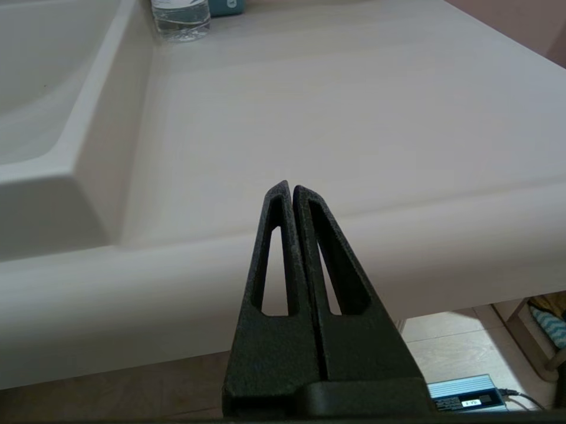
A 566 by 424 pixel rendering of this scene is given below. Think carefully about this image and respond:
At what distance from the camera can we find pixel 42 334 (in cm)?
18.8

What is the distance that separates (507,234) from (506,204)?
18 millimetres

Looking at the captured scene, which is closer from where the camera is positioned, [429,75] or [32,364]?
[32,364]

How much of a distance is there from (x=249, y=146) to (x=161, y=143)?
0.225ft

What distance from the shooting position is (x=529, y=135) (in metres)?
0.271

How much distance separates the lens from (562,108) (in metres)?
0.291

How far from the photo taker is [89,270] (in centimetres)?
19.6

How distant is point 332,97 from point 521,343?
38.10 inches

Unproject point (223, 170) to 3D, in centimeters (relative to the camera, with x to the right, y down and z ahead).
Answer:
(-4.2, -2.9, 26.1)

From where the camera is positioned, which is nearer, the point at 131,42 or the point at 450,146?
the point at 450,146

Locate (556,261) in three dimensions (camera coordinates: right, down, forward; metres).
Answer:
(0.160, 0.029, 0.226)

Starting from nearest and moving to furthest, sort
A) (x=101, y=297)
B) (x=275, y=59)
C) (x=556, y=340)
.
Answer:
(x=101, y=297)
(x=275, y=59)
(x=556, y=340)

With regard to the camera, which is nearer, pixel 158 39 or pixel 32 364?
pixel 32 364

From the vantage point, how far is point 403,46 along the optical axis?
0.382 m

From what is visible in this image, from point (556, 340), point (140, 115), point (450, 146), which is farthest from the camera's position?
point (556, 340)

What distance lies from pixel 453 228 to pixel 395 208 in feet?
0.107

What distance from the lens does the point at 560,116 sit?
0.284 metres

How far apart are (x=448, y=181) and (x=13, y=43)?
1.530 feet

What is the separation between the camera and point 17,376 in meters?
0.201

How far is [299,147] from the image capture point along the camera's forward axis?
27.5 cm

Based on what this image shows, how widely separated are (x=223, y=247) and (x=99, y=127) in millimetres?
109

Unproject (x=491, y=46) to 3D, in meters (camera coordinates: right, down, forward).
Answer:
(0.199, -0.159, 0.369)

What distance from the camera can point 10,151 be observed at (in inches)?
14.42
